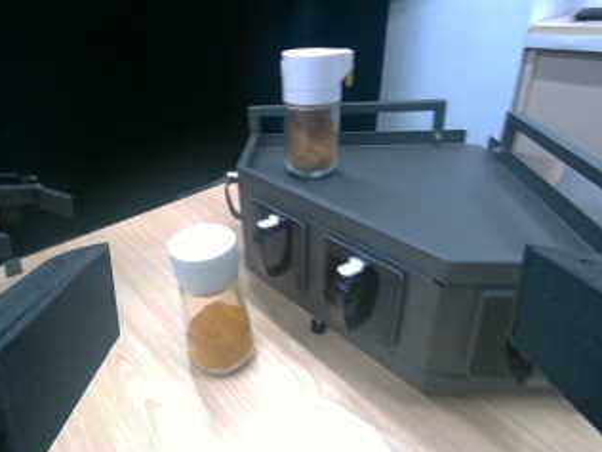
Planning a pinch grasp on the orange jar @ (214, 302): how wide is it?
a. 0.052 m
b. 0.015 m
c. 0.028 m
a.

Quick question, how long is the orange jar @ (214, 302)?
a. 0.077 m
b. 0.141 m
b.

